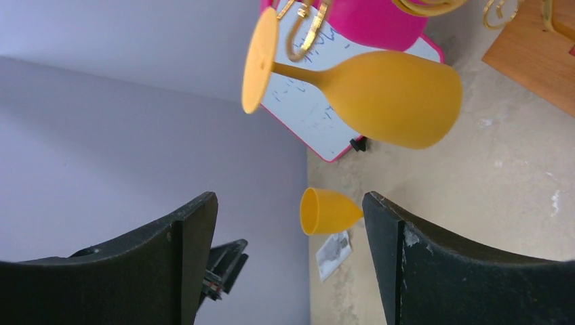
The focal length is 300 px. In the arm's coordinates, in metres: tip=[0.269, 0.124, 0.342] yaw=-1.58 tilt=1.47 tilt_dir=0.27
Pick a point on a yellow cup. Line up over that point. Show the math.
Yellow cup: pixel (330, 213)
Going straight down, the gripper lands: right of the image
Offset right in the image ≈ -0.307 m
Offset up in the image ≈ 0.071 m
Image right, in the arm's axes = (cos(yaw), sin(yaw)) = (cos(-1.58), sin(-1.58)) = (-0.009, -1.000)
Image up, in the arm's axes = (-sin(yaw), cos(yaw)) = (1.000, -0.009)
Move = offset right × image right + offset up × image up = -0.307 × (-0.009, -1.000) + 0.071 × (1.000, -0.009) = (0.074, 0.306) m
Target = tip + move = (0.269, 0.124) + (0.074, 0.306) = (0.343, 0.430) m
Distance to move = √(0.074² + 0.306²) = 0.315 m
Lined up before the move (within 0.02 m)? 0.315 ≥ 0.02, so no
